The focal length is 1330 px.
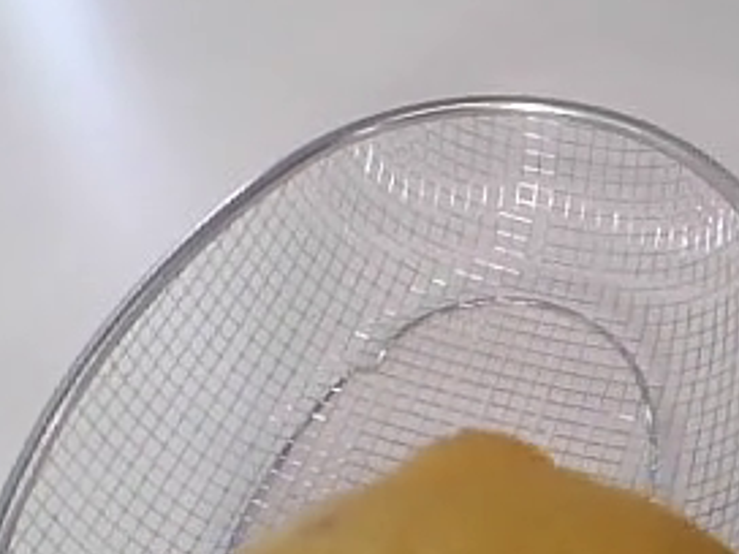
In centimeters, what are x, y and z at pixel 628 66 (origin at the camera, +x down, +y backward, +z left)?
(-9.1, -58.0, -11.3)

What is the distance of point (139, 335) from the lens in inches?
16.02

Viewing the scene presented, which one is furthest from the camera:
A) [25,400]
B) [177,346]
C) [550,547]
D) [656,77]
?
[656,77]

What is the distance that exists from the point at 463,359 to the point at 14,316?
0.18m

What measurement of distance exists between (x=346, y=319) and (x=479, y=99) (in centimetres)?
8.9

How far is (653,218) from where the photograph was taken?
0.45m

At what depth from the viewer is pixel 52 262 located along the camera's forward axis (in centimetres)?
54.1

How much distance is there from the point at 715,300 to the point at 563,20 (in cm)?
22.5

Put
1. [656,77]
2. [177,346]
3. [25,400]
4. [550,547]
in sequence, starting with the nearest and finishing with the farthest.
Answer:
[550,547]
[177,346]
[25,400]
[656,77]

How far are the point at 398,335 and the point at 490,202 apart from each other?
5.7 centimetres

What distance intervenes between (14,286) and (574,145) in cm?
22.7

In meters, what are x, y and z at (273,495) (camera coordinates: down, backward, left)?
(0.071, -0.431, 0.031)

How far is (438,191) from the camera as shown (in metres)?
0.47

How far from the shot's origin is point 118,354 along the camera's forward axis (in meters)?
0.40

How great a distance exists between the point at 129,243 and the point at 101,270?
17mm

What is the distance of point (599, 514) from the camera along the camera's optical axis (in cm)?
10.4

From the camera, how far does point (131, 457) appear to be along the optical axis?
411mm

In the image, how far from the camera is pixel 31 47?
0.65 meters

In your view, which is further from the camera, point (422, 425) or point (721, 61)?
point (721, 61)

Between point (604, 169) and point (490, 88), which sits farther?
point (490, 88)

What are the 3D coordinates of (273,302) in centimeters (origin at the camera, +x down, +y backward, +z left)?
(0.9, -44.7, 3.2)

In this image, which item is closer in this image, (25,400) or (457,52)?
(25,400)

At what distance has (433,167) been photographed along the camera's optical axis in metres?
0.47
